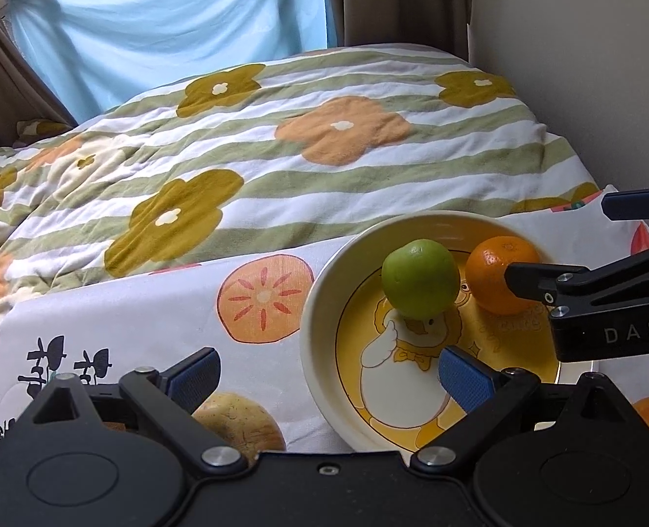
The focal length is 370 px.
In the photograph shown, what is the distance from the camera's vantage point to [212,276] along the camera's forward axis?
30.4 centimetres

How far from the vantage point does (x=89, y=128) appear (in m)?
0.94

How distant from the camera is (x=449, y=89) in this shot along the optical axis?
826 millimetres

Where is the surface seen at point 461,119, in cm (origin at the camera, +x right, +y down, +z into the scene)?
(30.4, -32.2, 72.7)

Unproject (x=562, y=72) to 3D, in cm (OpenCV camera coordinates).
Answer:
(63.3, -51.5, 72.4)

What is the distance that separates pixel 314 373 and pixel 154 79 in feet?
4.88

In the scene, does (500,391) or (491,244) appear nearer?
(500,391)

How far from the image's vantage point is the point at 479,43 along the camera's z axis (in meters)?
1.06

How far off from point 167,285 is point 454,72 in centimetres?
96.0

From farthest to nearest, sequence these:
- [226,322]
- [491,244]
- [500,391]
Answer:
[226,322] → [491,244] → [500,391]

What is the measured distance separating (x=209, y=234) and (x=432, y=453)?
557 mm

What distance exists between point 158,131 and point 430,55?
2.828 ft

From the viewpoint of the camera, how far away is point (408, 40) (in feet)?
3.84

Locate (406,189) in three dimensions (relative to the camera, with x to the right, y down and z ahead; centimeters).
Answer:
(14.1, -12.7, 60.8)

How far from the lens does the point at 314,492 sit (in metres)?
0.05

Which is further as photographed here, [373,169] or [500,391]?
[373,169]

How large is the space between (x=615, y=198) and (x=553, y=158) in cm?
51.8

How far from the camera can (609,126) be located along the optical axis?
628 millimetres

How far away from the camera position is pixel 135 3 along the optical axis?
0.99 meters

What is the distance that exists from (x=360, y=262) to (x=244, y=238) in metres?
0.33

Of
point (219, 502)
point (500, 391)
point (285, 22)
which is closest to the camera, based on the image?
point (219, 502)

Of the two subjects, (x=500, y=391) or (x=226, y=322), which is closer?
(x=500, y=391)

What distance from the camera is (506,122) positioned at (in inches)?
26.41
